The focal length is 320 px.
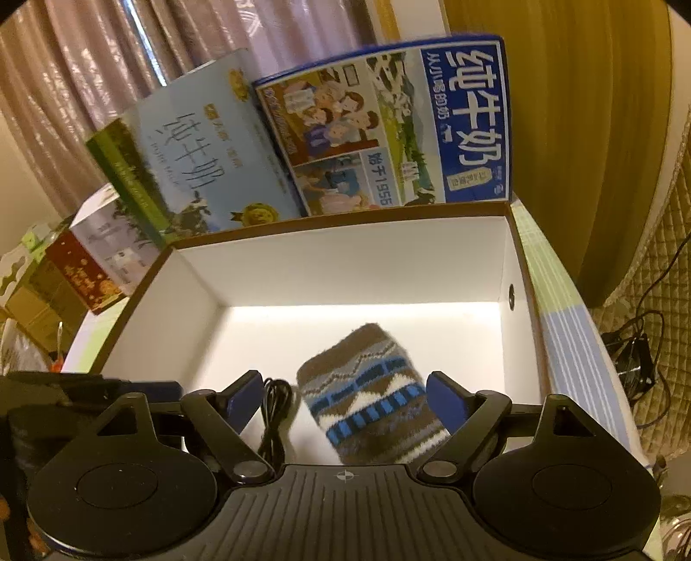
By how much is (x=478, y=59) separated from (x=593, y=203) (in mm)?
437

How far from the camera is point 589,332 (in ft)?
0.79

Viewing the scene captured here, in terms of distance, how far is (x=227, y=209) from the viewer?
362mm

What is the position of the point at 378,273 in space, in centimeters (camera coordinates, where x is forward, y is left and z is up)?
(29.2, -3.0, 2.3)

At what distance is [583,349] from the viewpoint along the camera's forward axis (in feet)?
0.76

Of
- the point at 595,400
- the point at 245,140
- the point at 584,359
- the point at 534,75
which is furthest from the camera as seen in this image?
the point at 534,75

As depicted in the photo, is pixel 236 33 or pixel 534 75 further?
pixel 236 33

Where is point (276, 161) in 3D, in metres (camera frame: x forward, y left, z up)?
(0.344, 0.080, 0.160)

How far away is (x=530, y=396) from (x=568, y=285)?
200mm

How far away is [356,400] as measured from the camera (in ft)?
0.79

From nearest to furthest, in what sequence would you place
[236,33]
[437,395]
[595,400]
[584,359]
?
[437,395] → [595,400] → [584,359] → [236,33]

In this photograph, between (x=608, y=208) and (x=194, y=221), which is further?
(x=608, y=208)

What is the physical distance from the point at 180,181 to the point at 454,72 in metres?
0.33

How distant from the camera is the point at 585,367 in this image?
222 mm

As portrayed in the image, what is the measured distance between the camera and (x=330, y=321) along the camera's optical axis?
0.33 metres

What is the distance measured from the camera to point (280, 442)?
0.822 ft

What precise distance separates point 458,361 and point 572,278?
23.59 inches

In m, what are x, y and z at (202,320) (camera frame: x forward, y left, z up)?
(0.368, 0.175, -0.026)

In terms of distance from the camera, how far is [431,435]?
8.47 inches

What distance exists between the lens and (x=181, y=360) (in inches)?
12.96

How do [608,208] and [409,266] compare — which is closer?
[409,266]

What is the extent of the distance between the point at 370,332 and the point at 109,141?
362mm

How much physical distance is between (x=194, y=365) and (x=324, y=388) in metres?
0.18
